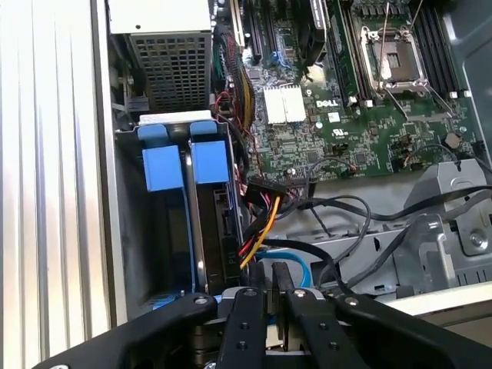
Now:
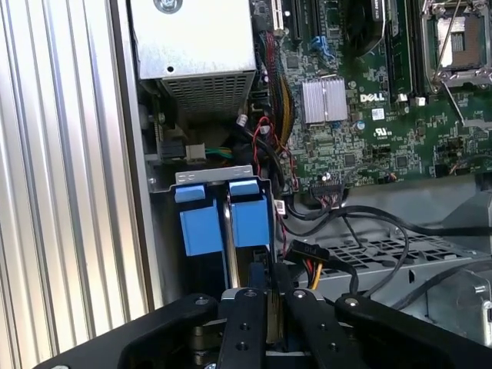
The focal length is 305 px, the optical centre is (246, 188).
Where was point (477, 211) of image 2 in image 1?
[430, 183]
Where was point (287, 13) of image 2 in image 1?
[248, 35]
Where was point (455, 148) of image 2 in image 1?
[406, 145]
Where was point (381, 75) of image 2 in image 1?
[333, 85]
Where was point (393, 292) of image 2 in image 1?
[361, 259]
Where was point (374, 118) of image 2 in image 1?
[331, 120]
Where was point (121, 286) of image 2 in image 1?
[85, 292]
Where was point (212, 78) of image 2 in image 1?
[175, 38]
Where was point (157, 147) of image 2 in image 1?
[125, 101]
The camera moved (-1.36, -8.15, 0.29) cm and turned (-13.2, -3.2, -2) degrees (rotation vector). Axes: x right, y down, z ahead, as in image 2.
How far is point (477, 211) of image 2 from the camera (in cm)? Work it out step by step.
Match in image 1: (430, 183)
Lens distortion: small
Corrected for the turn = (430, 183) rotated by (13.2, 3.2, 2) degrees = (461, 117)
Shift in y = 117 - 211 = -94 px
Pixels from centre = 117 - 188 = -71 px
Depth = (focal length · move down - pixels from centre · move ahead) / shift = (305 · (-8.15) - (-71) · 0.29) / (-94) = (-2485.75 - (-20.59)) / (-94) = -2465.16 / (-94) = 26.2 cm
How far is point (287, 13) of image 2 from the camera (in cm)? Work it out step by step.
Match in image 1: (248, 35)
Lens distortion: small
Corrected for the turn = (248, 35) rotated by (13.2, 3.2, 2) degrees = (274, -67)
Shift in y = -67 - 13 = -80 px
Pixels from centre = -67 - 188 = -255 px
Depth = (focal length · move down - pixels from centre · move ahead) / shift = (305 · (-8.15) - (-255) · 0.29) / (-80) = (-2485.75 - (-73.95)) / (-80) = -2411.8 / (-80) = 30.1 cm
